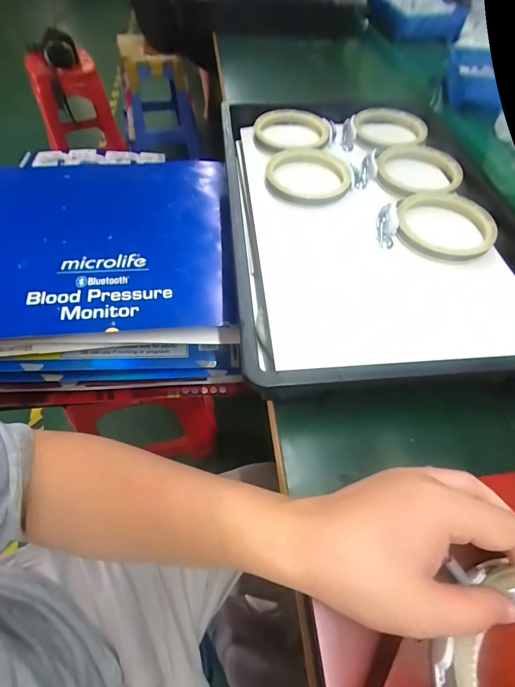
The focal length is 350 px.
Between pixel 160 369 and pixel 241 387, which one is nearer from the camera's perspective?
pixel 160 369

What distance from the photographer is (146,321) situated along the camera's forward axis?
46.3cm

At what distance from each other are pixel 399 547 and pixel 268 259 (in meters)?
0.48

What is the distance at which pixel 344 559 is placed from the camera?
190mm

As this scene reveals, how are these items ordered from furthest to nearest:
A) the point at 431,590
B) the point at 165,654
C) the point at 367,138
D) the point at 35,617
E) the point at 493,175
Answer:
1. the point at 493,175
2. the point at 367,138
3. the point at 165,654
4. the point at 35,617
5. the point at 431,590

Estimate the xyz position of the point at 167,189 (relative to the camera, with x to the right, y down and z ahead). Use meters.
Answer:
(-0.153, -0.260, 0.587)

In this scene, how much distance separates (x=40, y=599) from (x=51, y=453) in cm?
22.1

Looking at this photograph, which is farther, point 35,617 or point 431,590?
point 35,617

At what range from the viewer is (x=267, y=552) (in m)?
0.20

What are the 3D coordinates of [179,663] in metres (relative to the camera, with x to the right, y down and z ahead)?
(-0.089, 0.366, 0.397)

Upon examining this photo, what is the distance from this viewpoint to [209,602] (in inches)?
18.93

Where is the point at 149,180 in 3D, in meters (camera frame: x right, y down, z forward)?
(-0.184, -0.278, 0.595)

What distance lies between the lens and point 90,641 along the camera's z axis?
367mm

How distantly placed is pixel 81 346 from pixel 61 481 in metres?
0.25

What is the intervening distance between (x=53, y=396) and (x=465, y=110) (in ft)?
3.31

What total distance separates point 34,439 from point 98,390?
28.0 cm

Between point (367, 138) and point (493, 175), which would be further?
point (493, 175)

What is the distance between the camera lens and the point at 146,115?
1745 millimetres

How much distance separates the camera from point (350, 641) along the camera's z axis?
245mm

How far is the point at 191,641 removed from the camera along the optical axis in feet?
1.35

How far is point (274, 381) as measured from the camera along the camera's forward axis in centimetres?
30.8

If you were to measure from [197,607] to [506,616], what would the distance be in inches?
16.20

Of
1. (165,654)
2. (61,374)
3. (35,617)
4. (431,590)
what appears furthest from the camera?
(61,374)
